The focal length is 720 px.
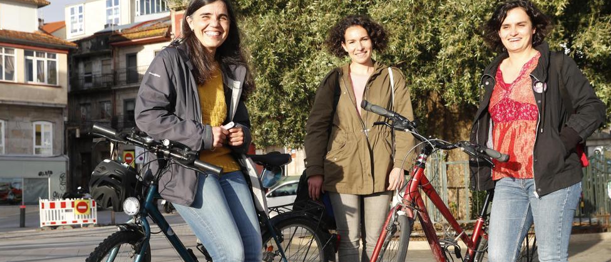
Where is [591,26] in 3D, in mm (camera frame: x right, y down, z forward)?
(3865, -1407, 9673)

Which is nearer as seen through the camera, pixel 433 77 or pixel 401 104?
pixel 401 104

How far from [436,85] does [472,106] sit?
1906mm

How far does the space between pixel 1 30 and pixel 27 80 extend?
2783 millimetres

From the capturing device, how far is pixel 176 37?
3.67 m

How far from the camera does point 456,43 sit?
9.30 meters

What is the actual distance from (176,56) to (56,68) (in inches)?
1494

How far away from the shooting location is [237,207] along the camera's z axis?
11.2 ft

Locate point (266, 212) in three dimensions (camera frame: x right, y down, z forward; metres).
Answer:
(-0.21, 0.43, 3.86)

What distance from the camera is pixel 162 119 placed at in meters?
3.22

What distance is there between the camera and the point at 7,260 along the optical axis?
33.8 ft

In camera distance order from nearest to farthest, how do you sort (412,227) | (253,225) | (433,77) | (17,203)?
(253,225)
(412,227)
(433,77)
(17,203)

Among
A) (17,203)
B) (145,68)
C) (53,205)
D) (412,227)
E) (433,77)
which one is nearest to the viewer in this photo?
(412,227)

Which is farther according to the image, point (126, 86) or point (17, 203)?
point (126, 86)

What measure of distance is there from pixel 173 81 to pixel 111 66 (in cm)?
4882

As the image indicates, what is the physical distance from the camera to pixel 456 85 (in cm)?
984

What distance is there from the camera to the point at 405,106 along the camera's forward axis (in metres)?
4.58

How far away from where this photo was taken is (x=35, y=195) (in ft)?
125

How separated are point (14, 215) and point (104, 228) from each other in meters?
15.8

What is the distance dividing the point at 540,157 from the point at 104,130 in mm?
2171

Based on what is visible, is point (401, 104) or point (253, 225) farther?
point (401, 104)

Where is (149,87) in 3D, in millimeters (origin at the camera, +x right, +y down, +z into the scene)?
(-696, -194, 3261)

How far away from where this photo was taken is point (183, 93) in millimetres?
3325
